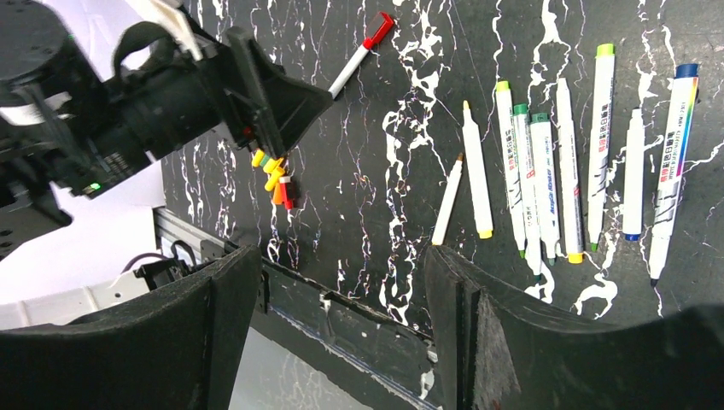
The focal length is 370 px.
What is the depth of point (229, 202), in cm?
58.7
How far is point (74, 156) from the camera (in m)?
0.222
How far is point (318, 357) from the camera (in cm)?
49.8
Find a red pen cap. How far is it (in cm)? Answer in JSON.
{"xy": [383, 21], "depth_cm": 33.2}
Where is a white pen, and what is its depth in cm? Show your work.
Position in the image: (685, 84)
Edge pixels: (655, 286), (688, 64)
Apparent span = √((688 - 655)² + (286 - 64)²) = 224 px
True span ≈ 13.4 cm
Depth = focal length × true span / apparent span = 370 × 13.4 / 224 = 22.1 cm
